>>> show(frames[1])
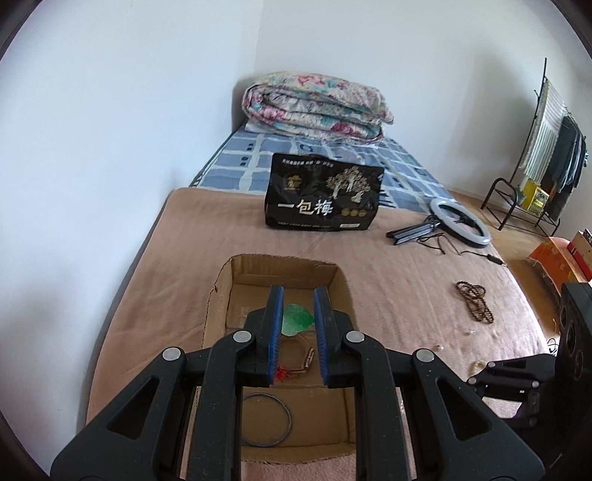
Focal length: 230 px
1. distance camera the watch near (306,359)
About 26.4 centimeters.
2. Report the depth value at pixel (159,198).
About 43.6 centimeters.
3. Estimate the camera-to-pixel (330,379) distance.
About 6.6 centimeters.
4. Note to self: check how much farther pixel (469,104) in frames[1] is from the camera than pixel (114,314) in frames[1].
About 95.3 centimeters.
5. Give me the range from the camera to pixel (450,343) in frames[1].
About 30.5 centimeters.
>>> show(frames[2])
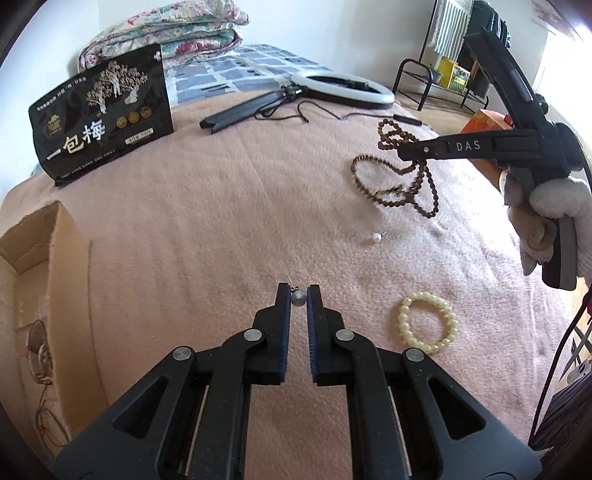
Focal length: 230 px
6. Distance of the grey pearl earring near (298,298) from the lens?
About 11.8 centimeters.
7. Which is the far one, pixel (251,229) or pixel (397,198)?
Pixel (397,198).
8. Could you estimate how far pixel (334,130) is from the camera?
About 32.5 centimeters.
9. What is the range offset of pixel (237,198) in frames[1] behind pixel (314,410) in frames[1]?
About 29.8 centimeters.
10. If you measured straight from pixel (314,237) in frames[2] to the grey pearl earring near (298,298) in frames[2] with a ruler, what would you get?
About 8.8 centimeters.
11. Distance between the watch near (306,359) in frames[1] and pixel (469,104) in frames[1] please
About 208.4 centimeters.
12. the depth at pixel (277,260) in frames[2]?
About 18.2 centimeters.
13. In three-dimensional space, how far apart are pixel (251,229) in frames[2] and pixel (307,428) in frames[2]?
About 16.5 centimeters.
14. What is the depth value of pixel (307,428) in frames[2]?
About 10.8 centimeters.
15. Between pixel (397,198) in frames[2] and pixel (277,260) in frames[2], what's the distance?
About 15.7 centimeters.
